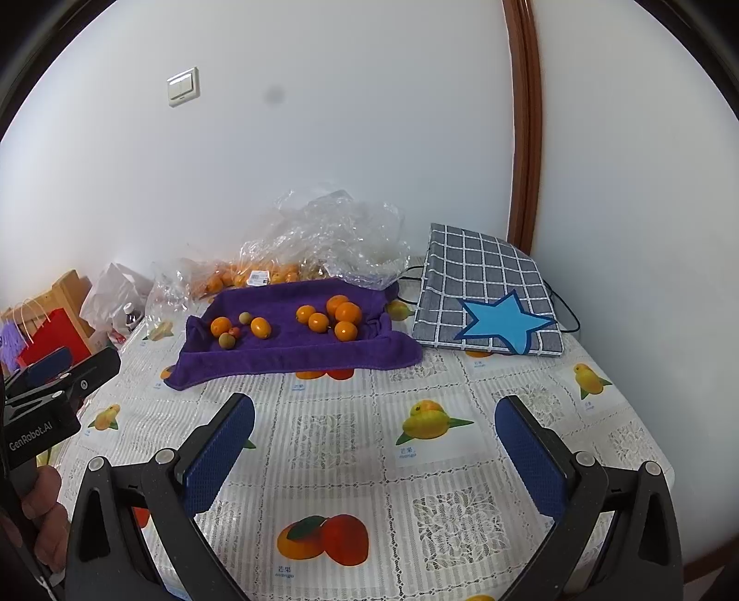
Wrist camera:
how far apart the oval orange fruit at x=260, y=327 and the blue star at x=505, y=321
Tell me briefly.
Around 0.394 metres, point to point.
If I'm looking through this camera, how far away is the purple towel at x=295, y=351? Answer in a sentence.
It's roughly 0.374 metres from the lens.
camera to the spot at x=379, y=507 distance pls
Tell me briefly.
0.223 metres or so.
Measure the straight-line distance from the spot at x=468, y=416 to the purple towel at x=295, y=351. Answer in a sentence.
They're about 0.237 metres apart.
Is the blue star at x=505, y=321 in excess of 0.9 metres from the lens? True or false?
false
